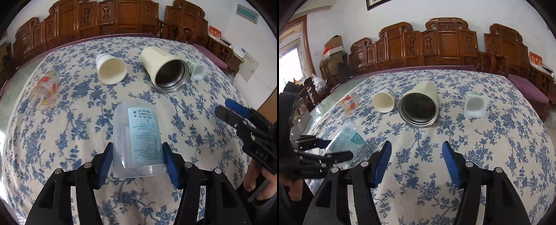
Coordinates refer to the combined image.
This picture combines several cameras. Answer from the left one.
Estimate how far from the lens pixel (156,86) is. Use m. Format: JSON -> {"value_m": 0.23}
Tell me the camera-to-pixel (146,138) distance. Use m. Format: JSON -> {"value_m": 0.10}
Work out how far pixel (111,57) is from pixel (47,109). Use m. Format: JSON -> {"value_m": 0.20}
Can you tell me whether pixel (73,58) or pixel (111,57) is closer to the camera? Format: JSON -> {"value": "pixel (111,57)"}
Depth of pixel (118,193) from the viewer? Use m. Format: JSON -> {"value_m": 0.13}
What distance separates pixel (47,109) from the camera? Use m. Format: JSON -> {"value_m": 0.20}
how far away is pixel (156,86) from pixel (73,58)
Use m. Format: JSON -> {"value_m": 0.37}
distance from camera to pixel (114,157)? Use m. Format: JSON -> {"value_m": 0.10}
